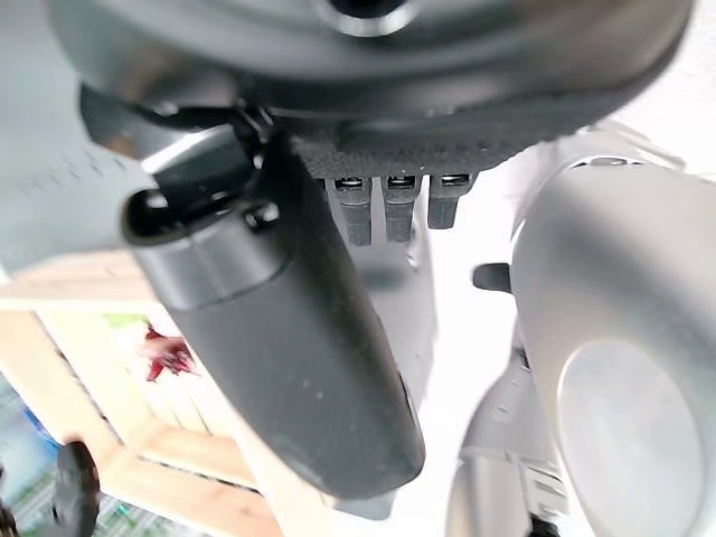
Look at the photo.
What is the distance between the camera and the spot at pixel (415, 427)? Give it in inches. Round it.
~4 in
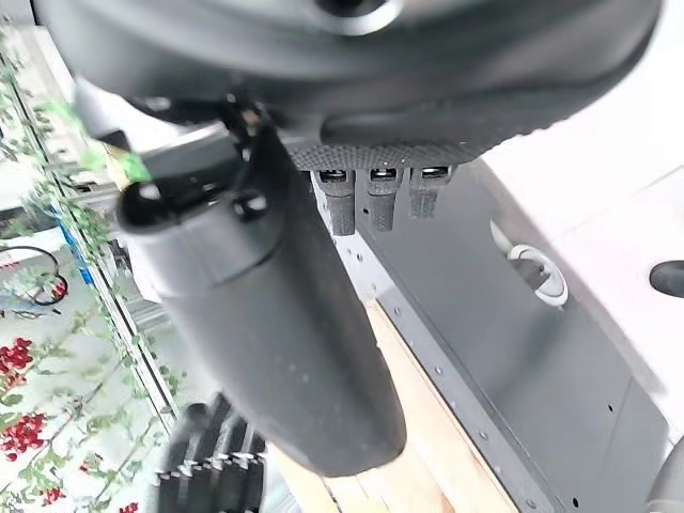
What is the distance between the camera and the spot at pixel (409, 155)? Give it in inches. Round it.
~3 in
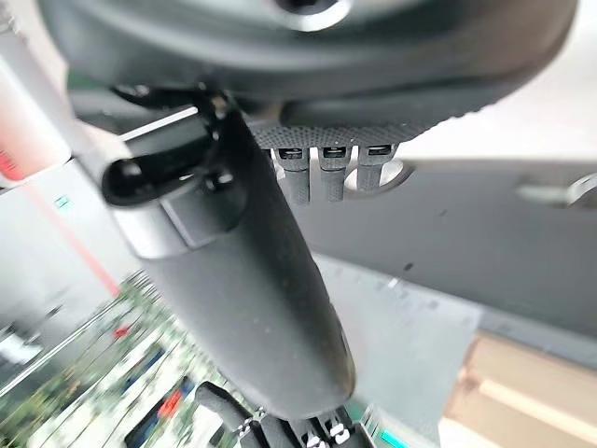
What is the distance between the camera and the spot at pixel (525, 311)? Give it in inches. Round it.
~13 in
